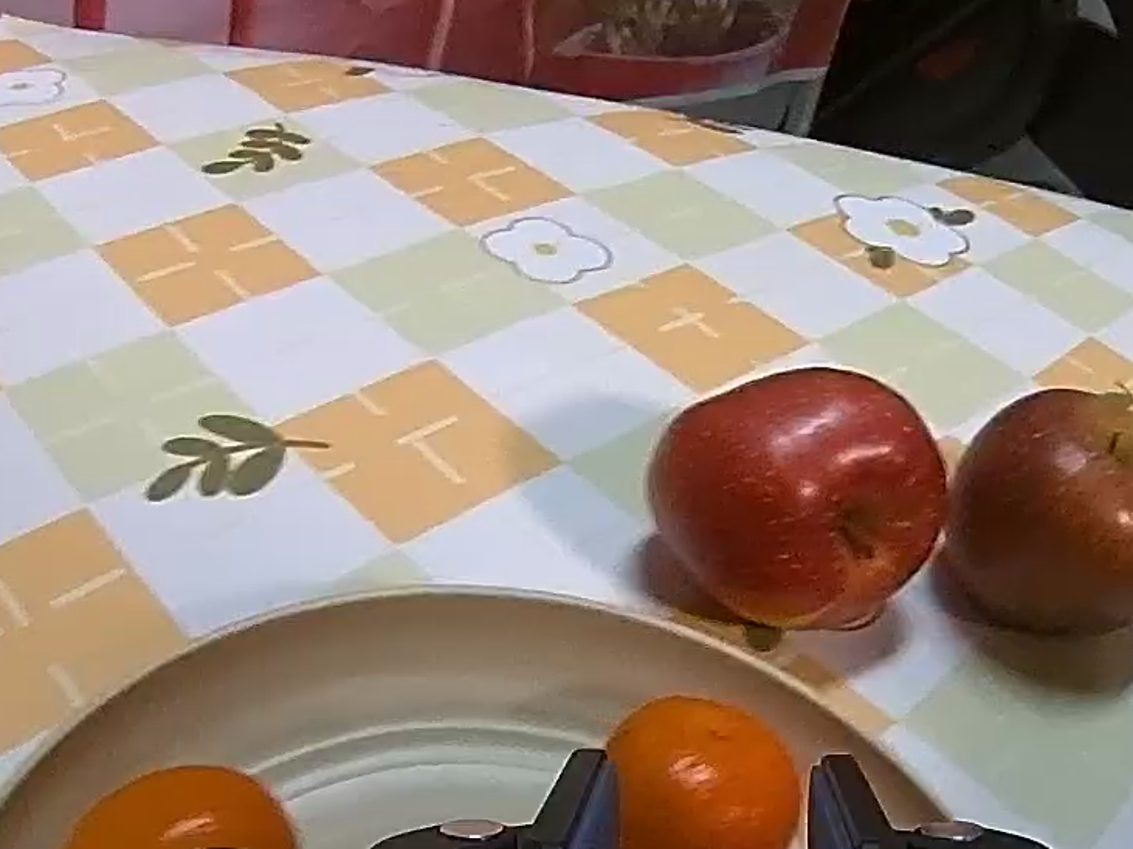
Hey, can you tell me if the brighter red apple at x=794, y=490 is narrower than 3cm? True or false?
False
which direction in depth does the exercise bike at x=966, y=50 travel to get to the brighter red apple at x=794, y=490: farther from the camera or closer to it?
Closer
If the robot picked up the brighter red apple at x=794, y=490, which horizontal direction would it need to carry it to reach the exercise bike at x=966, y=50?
Right
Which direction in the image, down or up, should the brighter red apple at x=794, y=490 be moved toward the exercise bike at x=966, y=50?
Up
